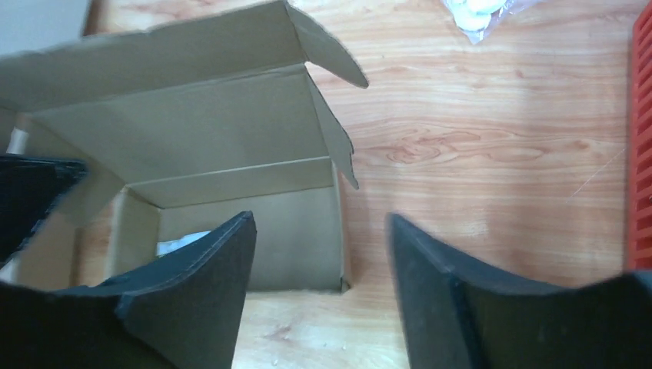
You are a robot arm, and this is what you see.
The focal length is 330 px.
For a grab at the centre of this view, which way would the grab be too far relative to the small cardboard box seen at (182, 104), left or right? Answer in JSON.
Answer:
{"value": "right"}
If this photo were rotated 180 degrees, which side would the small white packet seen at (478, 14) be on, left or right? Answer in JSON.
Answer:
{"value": "left"}
